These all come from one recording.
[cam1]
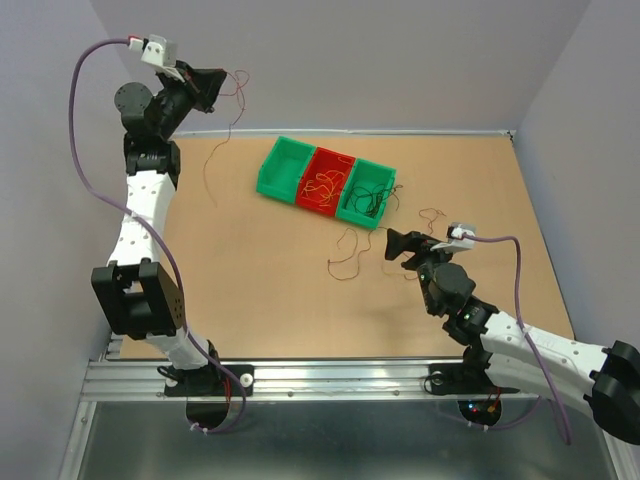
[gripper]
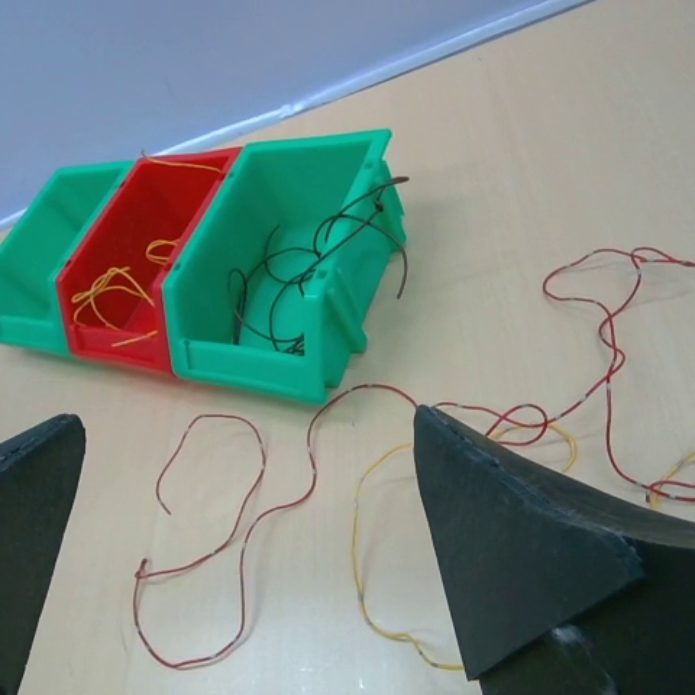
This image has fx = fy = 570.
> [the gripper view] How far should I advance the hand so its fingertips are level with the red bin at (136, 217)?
Roughly 329 mm.
